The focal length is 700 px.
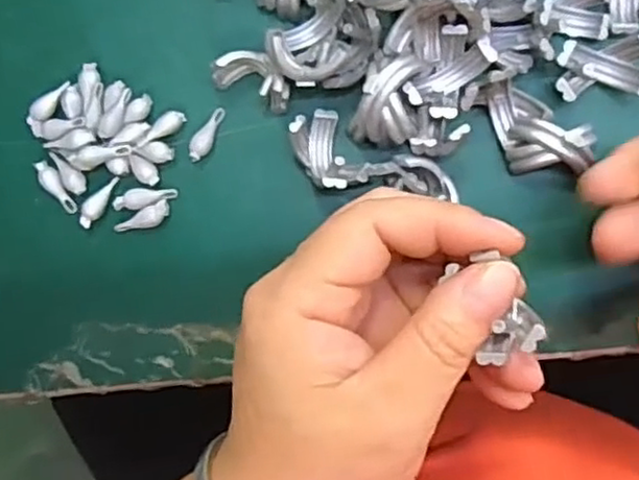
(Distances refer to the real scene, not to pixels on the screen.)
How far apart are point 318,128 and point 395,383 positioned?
10.0cm

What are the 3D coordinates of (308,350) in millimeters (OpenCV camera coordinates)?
(-4, 30, 195)

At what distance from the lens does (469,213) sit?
0.200m

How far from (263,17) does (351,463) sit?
0.161 meters

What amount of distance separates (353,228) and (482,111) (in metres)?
0.085

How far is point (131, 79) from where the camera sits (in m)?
0.258

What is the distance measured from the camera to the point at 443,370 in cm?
19.4

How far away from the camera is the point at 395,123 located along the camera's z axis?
231mm

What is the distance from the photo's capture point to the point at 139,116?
0.255 metres

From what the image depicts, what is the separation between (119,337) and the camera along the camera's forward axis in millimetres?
266

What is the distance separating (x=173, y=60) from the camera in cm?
26.0

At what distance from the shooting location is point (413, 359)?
7.62 inches

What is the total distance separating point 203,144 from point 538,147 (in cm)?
11.8

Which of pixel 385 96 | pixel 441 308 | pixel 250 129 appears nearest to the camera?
pixel 441 308

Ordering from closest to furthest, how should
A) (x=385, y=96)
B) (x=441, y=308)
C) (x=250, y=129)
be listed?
(x=441, y=308) → (x=385, y=96) → (x=250, y=129)

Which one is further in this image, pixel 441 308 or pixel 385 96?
pixel 385 96

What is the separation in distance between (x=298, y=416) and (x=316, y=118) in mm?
106

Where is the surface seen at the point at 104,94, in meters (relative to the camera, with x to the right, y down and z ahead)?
(-0.081, -0.055, 0.255)

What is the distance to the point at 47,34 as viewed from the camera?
26.2 centimetres

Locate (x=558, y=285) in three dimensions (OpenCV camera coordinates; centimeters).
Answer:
(8.3, 1.5, 25.3)

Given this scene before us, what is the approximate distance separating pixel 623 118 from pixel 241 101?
0.136 metres

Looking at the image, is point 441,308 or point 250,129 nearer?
point 441,308
